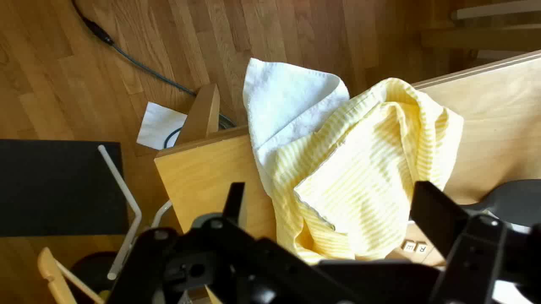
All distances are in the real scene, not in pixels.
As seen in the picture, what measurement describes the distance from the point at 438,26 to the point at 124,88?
1.149m

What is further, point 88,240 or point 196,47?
point 88,240

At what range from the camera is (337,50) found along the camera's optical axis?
1.130 meters

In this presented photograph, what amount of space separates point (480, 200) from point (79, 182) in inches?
48.70

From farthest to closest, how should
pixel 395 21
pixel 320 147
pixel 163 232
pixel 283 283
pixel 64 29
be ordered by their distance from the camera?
pixel 395 21 → pixel 64 29 → pixel 320 147 → pixel 163 232 → pixel 283 283

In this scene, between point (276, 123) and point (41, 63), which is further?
point (41, 63)

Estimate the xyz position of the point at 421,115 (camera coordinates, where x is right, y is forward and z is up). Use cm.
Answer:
(18.8, 39.1, 4.8)

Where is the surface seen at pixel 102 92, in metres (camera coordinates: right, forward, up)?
(-0.574, 1.053, 0.208)

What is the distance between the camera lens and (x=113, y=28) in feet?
3.240

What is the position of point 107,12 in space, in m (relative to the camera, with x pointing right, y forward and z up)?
(-0.513, 0.967, 0.443)

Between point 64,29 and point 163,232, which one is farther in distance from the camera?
point 64,29

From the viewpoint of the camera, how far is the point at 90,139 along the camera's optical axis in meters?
1.102

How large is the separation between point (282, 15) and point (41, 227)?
120.6 centimetres

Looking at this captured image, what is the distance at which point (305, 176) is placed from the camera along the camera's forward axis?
38.5cm

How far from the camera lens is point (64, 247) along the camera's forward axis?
4.079 feet

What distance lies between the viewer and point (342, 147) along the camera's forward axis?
0.380 m

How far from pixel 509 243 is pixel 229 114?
108.3cm

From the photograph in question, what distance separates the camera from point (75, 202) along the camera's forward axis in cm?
117.6

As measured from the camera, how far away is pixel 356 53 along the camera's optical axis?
45.06 inches

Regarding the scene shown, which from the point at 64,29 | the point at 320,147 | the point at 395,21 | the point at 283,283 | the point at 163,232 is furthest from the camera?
the point at 395,21

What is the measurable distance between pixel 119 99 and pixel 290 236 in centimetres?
92.4

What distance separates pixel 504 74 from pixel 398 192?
22.7 cm

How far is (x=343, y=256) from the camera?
38.7 cm
